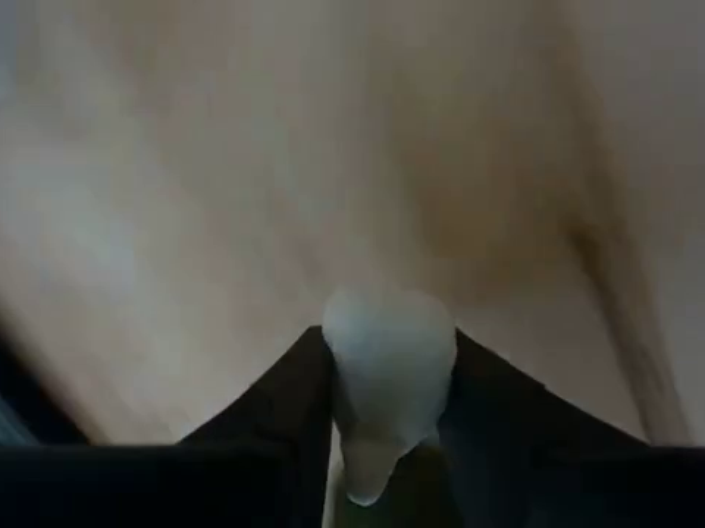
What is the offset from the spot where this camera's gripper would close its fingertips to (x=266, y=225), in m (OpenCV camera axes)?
(-0.033, -0.031, 0.021)

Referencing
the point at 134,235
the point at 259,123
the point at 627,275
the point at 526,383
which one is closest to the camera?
the point at 526,383

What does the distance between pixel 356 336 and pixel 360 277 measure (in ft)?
0.124

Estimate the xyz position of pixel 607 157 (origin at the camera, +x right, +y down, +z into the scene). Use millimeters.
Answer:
(48, -20, 89)

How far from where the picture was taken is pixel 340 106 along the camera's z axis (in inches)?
4.19

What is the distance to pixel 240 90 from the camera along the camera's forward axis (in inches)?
4.53

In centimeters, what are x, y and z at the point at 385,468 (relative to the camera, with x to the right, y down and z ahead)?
(0.7, 4.0, 9.3)

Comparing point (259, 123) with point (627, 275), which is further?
point (259, 123)

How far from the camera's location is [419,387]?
88 mm

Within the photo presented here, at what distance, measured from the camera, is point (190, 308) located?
160 mm

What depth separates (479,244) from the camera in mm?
108

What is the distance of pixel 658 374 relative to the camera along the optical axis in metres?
0.103

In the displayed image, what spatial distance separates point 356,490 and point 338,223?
0.202ft

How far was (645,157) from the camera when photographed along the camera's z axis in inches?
3.41

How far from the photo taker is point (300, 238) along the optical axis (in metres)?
0.128

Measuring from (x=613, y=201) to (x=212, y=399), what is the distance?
0.491 ft

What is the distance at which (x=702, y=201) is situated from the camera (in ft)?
0.282

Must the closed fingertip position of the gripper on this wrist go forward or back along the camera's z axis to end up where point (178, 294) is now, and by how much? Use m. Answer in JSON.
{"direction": "forward", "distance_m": 0.050}

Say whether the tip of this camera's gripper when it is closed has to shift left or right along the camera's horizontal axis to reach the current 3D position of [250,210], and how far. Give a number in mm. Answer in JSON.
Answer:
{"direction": "left", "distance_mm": 37}

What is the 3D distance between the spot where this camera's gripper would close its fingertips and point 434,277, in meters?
0.021

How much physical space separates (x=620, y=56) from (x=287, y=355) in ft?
0.257

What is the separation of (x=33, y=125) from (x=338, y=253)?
0.364 feet

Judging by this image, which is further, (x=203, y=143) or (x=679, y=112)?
(x=203, y=143)

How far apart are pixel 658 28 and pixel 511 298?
0.058 metres

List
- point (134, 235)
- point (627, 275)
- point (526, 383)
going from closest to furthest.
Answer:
point (526, 383), point (627, 275), point (134, 235)

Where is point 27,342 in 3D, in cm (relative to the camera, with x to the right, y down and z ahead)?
(-15.0, 3.6, 21.5)
